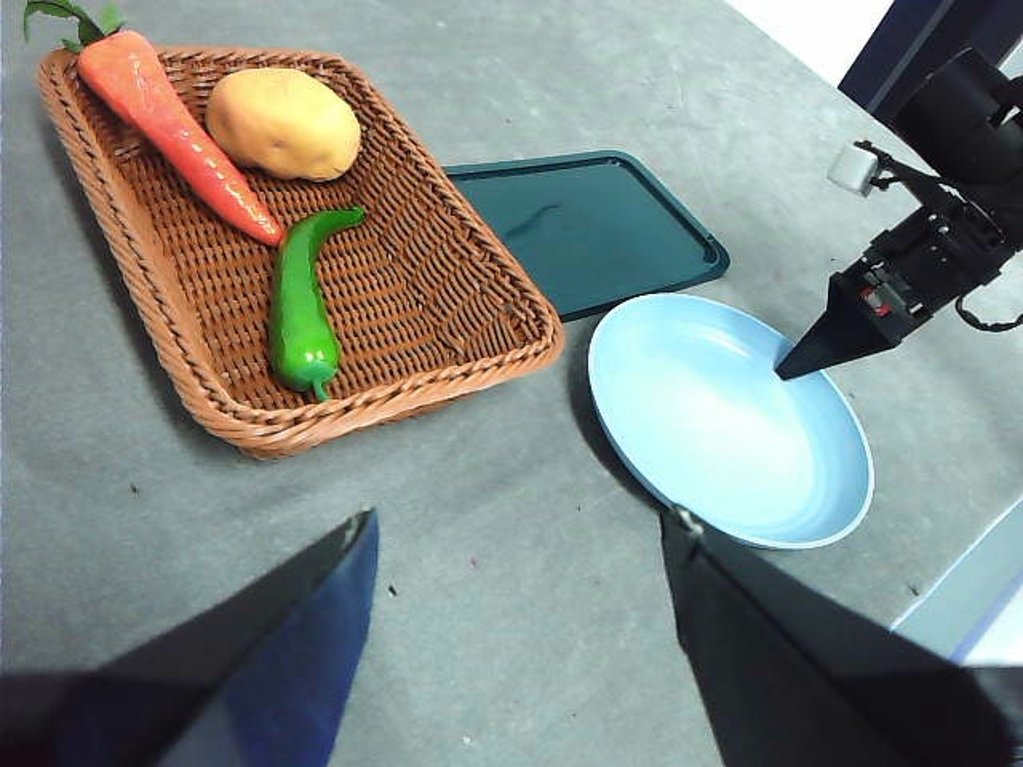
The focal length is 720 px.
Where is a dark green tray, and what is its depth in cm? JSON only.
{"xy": [584, 224], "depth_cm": 57.4}
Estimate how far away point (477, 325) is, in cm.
42.0
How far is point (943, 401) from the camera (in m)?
0.592
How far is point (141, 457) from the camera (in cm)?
33.1
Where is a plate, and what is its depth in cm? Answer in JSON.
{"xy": [720, 429], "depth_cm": 47.9}
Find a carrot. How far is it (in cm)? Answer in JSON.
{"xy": [178, 120], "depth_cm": 39.7}
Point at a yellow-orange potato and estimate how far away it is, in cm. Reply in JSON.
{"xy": [285, 122], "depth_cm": 43.0}
